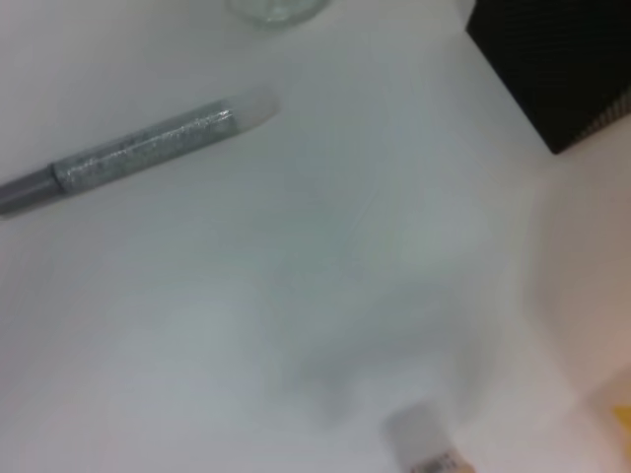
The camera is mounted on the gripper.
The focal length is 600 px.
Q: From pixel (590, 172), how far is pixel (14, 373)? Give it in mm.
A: 257 mm
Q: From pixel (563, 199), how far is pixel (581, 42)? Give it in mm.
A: 73 mm
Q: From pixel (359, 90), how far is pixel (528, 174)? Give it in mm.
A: 83 mm
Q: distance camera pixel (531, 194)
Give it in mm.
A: 258 mm
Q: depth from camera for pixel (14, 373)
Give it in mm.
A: 248 mm
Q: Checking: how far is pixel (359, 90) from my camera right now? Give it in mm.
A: 269 mm
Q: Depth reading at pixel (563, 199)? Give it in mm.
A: 257 mm
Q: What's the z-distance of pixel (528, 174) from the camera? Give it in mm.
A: 260 mm
